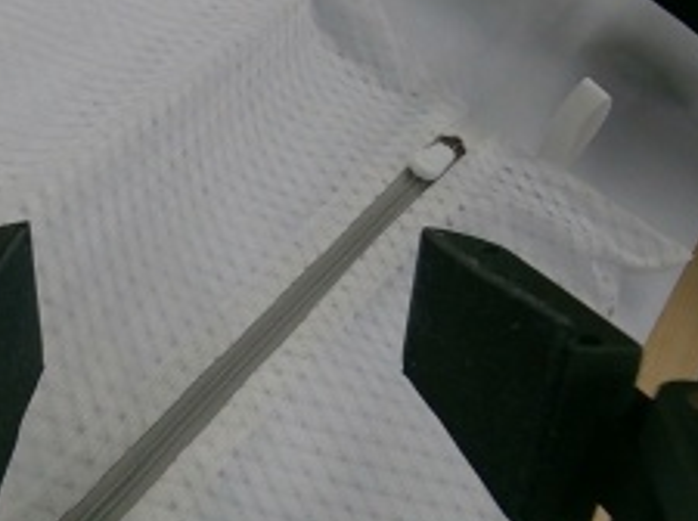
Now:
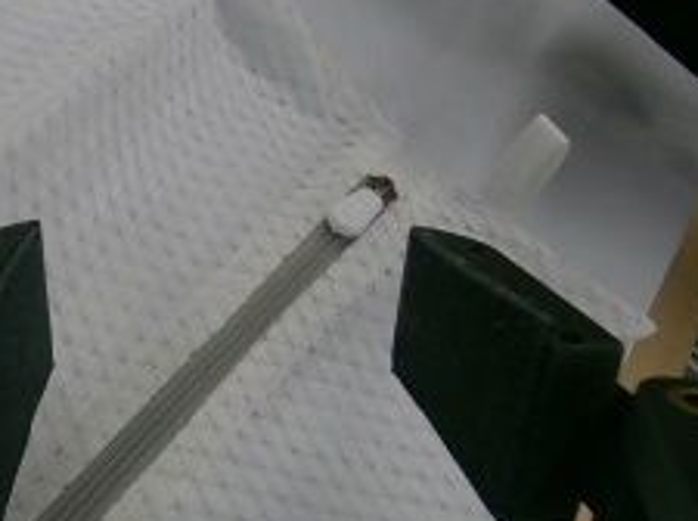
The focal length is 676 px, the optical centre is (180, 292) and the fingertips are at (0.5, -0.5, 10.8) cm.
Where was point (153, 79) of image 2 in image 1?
[260, 63]
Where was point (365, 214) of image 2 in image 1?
[441, 162]
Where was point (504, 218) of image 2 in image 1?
[557, 168]
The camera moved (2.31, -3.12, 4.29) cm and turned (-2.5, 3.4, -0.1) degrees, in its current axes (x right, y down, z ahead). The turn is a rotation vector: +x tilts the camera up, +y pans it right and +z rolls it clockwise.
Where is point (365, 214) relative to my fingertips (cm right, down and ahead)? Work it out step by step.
Match in image 1: (441, 162)
Lens distortion: small
With the camera's turn undone = (441, 162) rotated by (2.5, -3.4, 0.1) degrees = (398, 135)
Shift in y = 135 - 214 = -79 px
Pixels from centre = 135 - 292 = -157 px
Depth = (focal length * move down - pixels from centre * move ahead) / shift = (676 * (-3.12) - (-157) * 4.29) / (-79) = (-2109.12 - (-673.53)) / (-79) = -1435.59 / (-79) = 18.2 cm
Right of the camera = (x - centre x) * depth / focal length = (365 - 180) * 18.2 / 676 = 5.0 cm
Down from the camera = (y - centre y) * depth / focal length = (214 - 292) * 18.2 / 676 = -2.1 cm
Offset = (right, down, depth) - fingertips = (5.0, -2.1, 18.2) - (0.5, -0.5, 10.8) = (4.5, -1.6, 7.4) cm
Would closing now pinch that exact spot? no
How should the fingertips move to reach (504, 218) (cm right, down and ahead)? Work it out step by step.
Match in image 1: (557, 168)
Lens distortion: small
With the camera's turn undone = (557, 168) rotated by (2.5, -3.4, 0.1) degrees = (509, 142)
Shift in y = 142 - 218 = -76 px
Pixels from centre = 142 - 292 = -150 px
Depth = (focal length * move down - pixels from centre * move ahead) / shift = (676 * (-3.12) - (-150) * 4.29) / (-76) = (-2109.12 - (-643.5)) / (-76) = -1465.62 / (-76) = 19.3 cm
Right of the camera = (x - centre x) * depth / focal length = (504 - 180) * 19.3 / 676 = 9.3 cm
Down from the camera = (y - centre y) * depth / focal length = (218 - 292) * 19.3 / 676 = -2.1 cm
Offset = (right, down, depth) - fingertips = (9.3, -2.1, 19.3) - (0.5, -0.5, 10.8) = (8.8, -1.6, 8.5) cm
Would closing now pinch that exact spot? no
